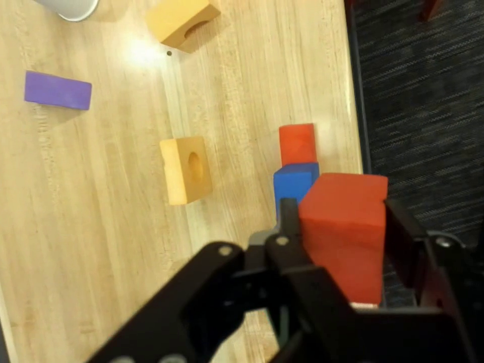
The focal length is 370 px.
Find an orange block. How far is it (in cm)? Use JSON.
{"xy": [342, 210], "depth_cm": 15.8}
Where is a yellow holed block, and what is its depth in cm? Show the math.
Position in the image: (183, 150)
Edges: (181, 138), (191, 202)
Span in the image = √((191 - 181)² + (202 - 138)²) = 65 px
Actual span ≈ 7.3 cm
Distance = focal length × actual span / span in the image = 370 × 7.3 / 65 = 41.6 cm
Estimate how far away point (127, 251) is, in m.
0.533
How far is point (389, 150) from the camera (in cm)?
140.4
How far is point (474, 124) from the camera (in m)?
1.309
